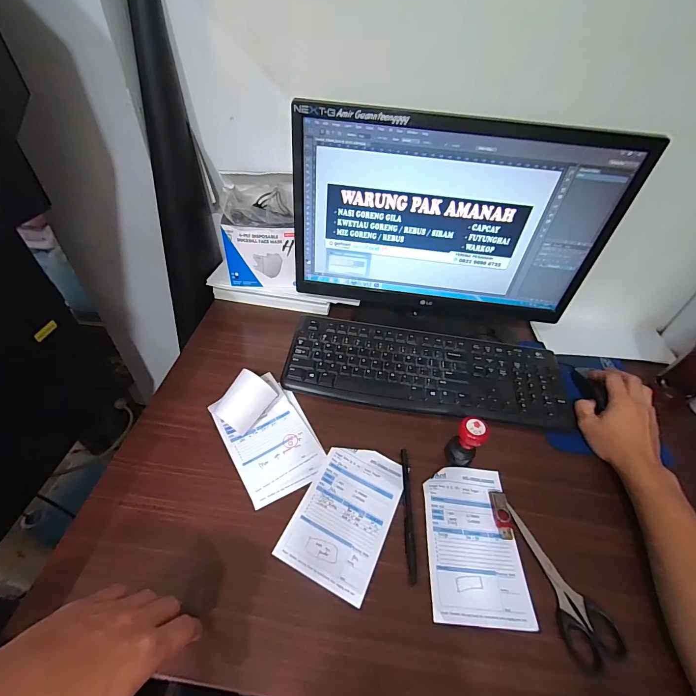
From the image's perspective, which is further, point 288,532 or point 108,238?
point 108,238

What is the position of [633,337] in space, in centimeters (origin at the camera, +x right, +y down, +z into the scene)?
(54.3, -2.0, 65.9)

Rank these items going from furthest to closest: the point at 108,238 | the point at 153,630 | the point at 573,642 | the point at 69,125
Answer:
the point at 108,238 > the point at 69,125 > the point at 573,642 > the point at 153,630

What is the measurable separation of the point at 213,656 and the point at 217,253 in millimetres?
577

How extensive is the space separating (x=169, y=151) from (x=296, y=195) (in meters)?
0.22

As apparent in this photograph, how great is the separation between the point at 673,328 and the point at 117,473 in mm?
950

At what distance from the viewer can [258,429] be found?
0.48 metres

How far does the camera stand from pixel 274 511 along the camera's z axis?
40.9 centimetres

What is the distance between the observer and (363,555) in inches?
15.24

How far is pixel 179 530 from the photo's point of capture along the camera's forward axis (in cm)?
39.0

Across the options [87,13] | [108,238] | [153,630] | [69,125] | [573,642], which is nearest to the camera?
[153,630]

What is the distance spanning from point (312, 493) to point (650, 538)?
0.39 m

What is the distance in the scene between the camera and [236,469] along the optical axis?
437 mm

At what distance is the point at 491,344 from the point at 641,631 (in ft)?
1.24

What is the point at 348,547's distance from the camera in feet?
1.28

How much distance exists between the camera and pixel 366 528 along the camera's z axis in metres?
0.41

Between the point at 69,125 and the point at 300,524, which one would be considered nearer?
the point at 300,524

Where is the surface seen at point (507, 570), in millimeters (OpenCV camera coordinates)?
(177, 247, 389)

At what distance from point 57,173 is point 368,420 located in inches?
27.59

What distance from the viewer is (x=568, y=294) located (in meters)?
0.53

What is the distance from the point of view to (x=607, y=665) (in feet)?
1.12

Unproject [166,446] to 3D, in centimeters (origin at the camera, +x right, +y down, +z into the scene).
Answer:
(-23.8, 12.8, 44.8)
